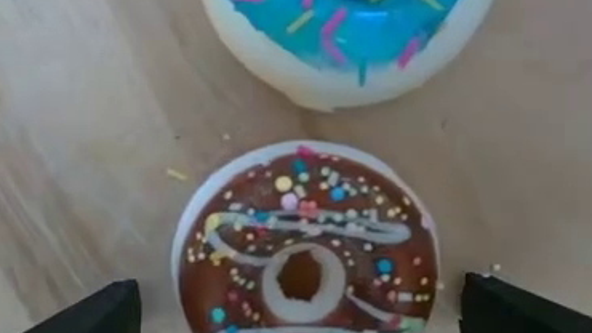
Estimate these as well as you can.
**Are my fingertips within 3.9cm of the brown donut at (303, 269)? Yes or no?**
Yes.

